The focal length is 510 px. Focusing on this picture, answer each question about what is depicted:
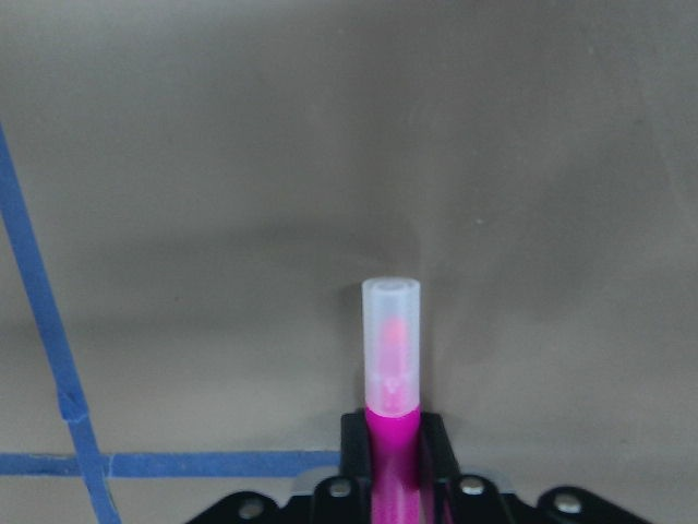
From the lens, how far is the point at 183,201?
15.4 centimetres

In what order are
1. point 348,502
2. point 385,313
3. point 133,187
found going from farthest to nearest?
1. point 133,187
2. point 385,313
3. point 348,502

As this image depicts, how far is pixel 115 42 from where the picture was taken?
0.145 metres

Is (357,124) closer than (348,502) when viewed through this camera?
No

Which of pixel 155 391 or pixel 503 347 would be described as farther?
pixel 155 391

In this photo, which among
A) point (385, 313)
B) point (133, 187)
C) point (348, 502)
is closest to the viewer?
point (348, 502)

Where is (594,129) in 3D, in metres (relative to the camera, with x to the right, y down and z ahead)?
(0.061, -0.034, 0.128)

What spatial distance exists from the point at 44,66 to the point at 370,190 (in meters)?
0.105

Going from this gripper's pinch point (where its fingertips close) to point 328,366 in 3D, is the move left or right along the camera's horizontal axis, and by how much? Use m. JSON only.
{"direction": "left", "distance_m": 0.020}

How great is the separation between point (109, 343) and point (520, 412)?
0.444ft

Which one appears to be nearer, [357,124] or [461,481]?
[461,481]

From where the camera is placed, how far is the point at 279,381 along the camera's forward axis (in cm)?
16.4

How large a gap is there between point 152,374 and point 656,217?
160 millimetres

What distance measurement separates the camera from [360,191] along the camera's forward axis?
143mm

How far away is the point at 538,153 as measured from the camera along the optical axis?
132 mm

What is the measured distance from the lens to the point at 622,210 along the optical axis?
13.2 cm

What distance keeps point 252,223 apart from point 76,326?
0.248 ft

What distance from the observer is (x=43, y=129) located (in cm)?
15.6

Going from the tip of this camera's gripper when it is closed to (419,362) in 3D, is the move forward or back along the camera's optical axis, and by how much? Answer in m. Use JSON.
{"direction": "back", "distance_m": 0.018}

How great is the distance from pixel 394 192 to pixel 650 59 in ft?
0.229

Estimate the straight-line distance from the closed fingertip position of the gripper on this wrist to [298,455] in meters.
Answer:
0.033

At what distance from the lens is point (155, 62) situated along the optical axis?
14.4cm

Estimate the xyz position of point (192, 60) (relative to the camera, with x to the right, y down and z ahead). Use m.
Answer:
(-0.045, -0.057, 0.142)

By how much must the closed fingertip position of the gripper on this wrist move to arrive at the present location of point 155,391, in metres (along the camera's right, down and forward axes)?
(-0.080, -0.014, 0.013)

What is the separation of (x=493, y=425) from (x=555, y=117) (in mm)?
90

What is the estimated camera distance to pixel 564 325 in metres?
0.142

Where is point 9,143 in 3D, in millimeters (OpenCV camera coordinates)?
(-108, -38, 159)
